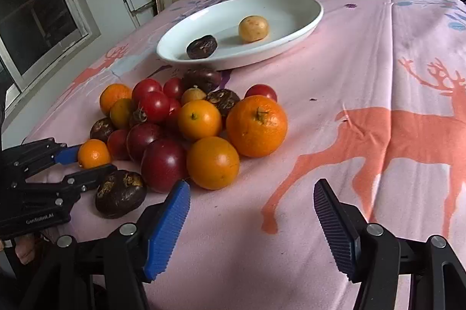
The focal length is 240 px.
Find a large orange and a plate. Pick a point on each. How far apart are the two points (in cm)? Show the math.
Large orange: at (256, 122), depth ≈ 16.0 cm
Plate: at (292, 16), depth ≈ 35.7 cm
Difference in the image plane ≈ 18.8 cm
Depth difference = 35.7 - 16.0 = 19.7 cm
Distance = √(difference in the image plane² + depth difference²) = √(18.8² + 19.7²) = 27.2 cm
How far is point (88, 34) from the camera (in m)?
1.169
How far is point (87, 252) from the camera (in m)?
0.060
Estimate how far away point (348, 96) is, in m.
0.205
